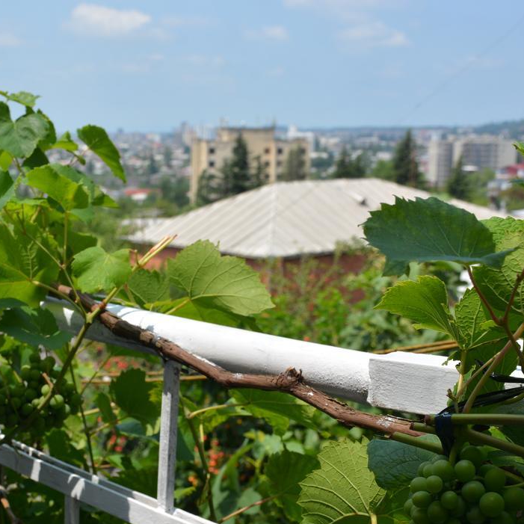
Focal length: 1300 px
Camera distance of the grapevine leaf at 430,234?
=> About 118.5 cm.
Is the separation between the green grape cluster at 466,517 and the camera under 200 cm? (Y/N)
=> Y.
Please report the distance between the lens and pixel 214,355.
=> About 124.1 cm.
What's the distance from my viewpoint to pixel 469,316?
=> About 119.9 cm.
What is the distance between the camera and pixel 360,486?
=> About 121.3 cm.
